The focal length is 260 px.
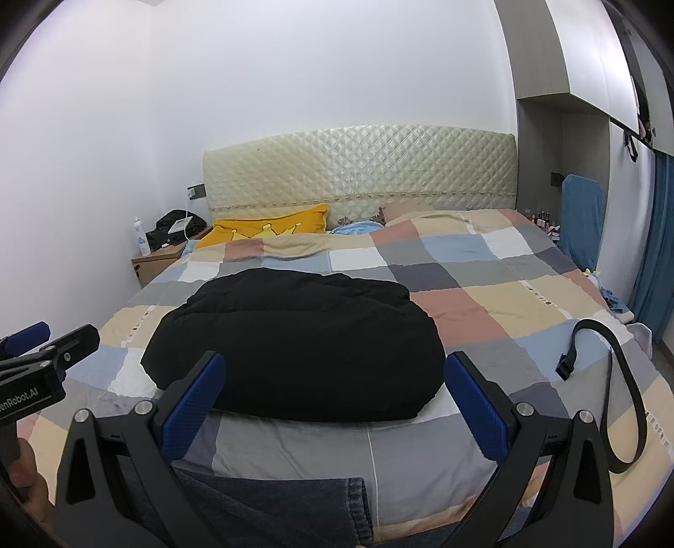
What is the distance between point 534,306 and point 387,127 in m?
1.005

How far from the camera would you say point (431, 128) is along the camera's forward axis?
3.439 feet

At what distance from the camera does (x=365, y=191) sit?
48.38 inches

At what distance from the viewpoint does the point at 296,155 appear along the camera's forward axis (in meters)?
1.186

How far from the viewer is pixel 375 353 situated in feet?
1.194

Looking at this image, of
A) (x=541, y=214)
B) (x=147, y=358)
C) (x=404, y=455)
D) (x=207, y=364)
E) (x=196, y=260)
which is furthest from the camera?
(x=541, y=214)

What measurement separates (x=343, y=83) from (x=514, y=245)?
111.3 cm

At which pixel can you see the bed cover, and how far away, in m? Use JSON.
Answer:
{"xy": [485, 295], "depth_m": 0.637}

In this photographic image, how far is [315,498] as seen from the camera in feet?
0.794

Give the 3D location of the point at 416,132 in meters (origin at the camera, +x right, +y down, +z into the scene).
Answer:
(0.397, -0.705, 1.068)

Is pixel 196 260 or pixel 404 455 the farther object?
pixel 196 260

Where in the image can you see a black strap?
(624, 380)

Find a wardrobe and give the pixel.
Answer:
(590, 63)

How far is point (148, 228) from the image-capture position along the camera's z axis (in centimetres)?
133.8

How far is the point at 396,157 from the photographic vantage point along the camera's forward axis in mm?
1137

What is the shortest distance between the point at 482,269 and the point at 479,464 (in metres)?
0.645

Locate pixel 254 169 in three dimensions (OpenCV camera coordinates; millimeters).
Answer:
(-417, -571, 1227)

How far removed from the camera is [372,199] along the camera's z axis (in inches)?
48.83

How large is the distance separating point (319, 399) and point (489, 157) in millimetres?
1338

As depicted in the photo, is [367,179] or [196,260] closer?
[196,260]
